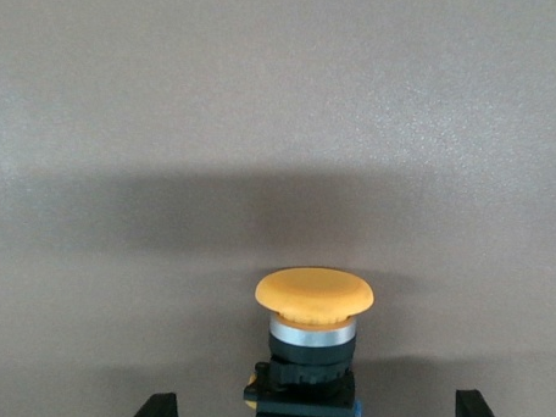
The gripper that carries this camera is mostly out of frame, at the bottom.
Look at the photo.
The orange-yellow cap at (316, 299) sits 3.7cm from the gripper's fingertips.
